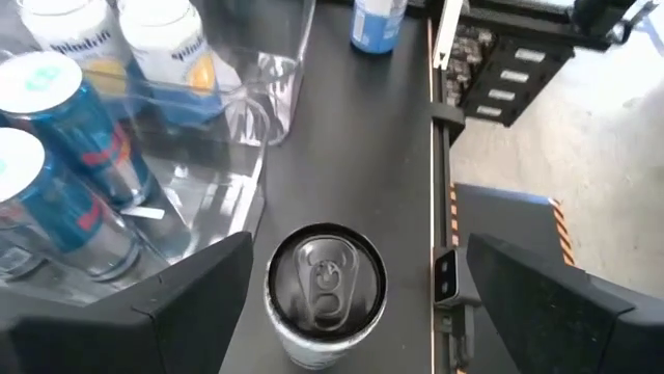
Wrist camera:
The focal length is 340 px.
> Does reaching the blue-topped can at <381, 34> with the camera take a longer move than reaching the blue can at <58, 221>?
yes
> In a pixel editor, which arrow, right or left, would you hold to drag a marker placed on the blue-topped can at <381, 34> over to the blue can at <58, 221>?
left
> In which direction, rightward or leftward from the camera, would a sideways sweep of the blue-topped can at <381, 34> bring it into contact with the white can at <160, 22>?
leftward
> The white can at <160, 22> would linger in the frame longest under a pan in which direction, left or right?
left
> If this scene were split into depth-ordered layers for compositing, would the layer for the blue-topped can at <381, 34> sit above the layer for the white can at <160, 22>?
no
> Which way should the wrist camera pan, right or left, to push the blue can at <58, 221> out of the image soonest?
right
